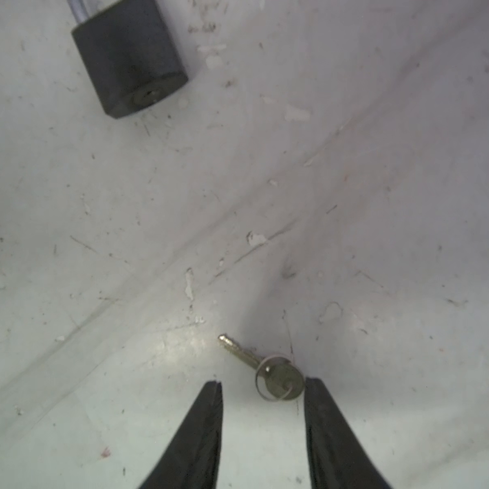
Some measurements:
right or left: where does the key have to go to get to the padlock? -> left
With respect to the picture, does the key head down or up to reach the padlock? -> up
